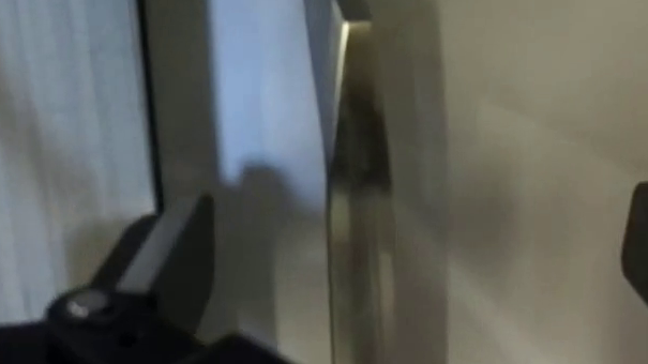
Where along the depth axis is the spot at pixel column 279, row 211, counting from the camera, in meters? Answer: 0.162 meters.
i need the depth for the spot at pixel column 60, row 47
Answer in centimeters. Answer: Somewhere near 12.8 centimeters.
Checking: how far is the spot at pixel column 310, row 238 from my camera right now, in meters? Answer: Looks like 0.166 meters.
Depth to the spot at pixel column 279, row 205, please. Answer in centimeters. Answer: It's about 16.2 centimeters away.
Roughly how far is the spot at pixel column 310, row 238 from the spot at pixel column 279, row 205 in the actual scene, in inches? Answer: Approximately 0.4 inches.
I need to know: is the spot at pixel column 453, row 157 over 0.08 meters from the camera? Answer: Yes
